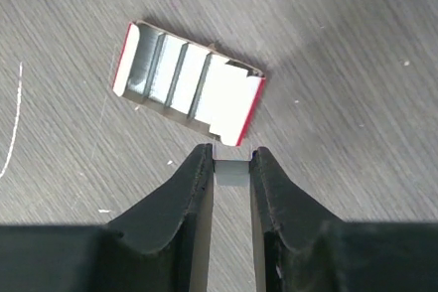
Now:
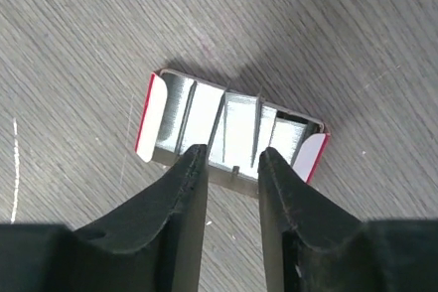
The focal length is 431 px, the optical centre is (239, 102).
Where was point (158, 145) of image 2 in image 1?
[130, 87]
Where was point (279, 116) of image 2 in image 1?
[227, 63]
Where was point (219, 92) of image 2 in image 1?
[181, 43]
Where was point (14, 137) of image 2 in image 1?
[19, 78]
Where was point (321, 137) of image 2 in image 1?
[257, 80]
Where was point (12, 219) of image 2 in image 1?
[9, 153]
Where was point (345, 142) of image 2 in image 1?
[281, 91]
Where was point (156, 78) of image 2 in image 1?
[132, 28]
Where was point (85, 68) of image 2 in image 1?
[81, 20]
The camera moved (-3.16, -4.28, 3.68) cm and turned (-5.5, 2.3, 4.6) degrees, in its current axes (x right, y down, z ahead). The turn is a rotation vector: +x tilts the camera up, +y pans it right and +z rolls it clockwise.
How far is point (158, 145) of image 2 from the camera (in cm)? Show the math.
Same point in image 1: (130, 87)
Lens distortion: small
Corrected for the turn = (130, 87) rotated by (5.5, -2.3, -4.6) degrees = (108, 55)
Disparity in y = 55 - 145 = -90 px
Pixels from centre = 55 - 102 = -47 px
Depth = (focal length * move down - pixels from centre * move ahead) / disparity = (431 * (-4.28) - (-47) * 3.68) / (-90) = (-1844.68 - (-172.96)) / (-90) = -1671.72 / (-90) = 18.6 cm
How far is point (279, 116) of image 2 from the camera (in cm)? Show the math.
Same point in image 1: (227, 63)
Lens distortion: small
Corrected for the turn = (227, 63) rotated by (5.5, -2.3, -4.6) degrees = (205, 23)
Disparity in y = 23 - 116 = -93 px
Pixels from centre = 23 - 102 = -79 px
Depth = (focal length * move down - pixels from centre * move ahead) / disparity = (431 * (-4.28) - (-79) * 3.68) / (-93) = (-1844.68 - (-290.72)) / (-93) = -1553.96 / (-93) = 16.7 cm
